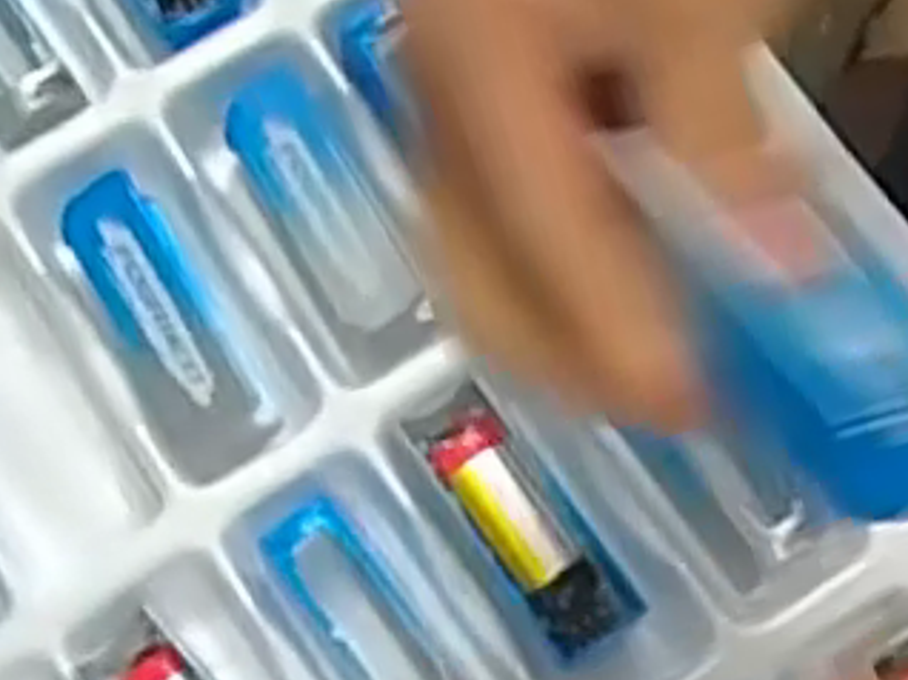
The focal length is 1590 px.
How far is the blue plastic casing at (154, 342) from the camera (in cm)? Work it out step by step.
Opposite edges: (90, 179), (241, 463)
Physical size ≈ 8.9 cm
Size in pixels = √((241 − 90)² + (463 − 179)²) = 322 px
Distance = focal length × physical size ÷ size in pixels = 1590 × 8.9 ÷ 322 = 43.9 cm
